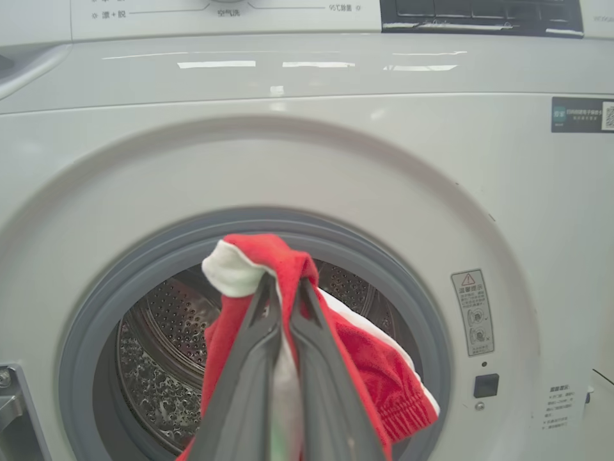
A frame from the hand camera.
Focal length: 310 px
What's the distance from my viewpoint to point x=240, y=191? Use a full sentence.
From the lens, point x=240, y=191 is about 0.221 m away.

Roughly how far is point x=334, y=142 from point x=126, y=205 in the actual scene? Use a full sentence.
The estimated distance from point x=126, y=205 to point x=334, y=142 is 0.151 m.

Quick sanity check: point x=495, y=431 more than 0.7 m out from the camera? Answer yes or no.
no

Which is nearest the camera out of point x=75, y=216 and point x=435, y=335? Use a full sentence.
Of point x=75, y=216 and point x=435, y=335, the shallower in depth is point x=75, y=216.

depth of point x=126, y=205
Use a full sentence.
Looking through the camera, point x=126, y=205 is about 0.208 m away.

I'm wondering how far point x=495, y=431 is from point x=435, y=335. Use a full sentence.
Point x=435, y=335 and point x=495, y=431 sit about 0.130 m from each other.

